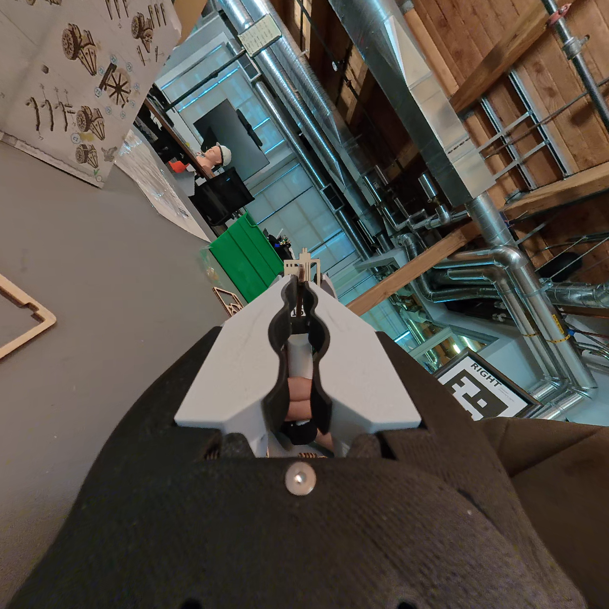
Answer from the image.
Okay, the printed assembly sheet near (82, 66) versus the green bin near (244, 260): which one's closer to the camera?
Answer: The printed assembly sheet
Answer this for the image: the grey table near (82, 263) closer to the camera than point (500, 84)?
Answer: Yes
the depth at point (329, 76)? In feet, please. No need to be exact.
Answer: Approximately 15 ft
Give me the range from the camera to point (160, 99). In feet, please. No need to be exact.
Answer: Approximately 10 ft
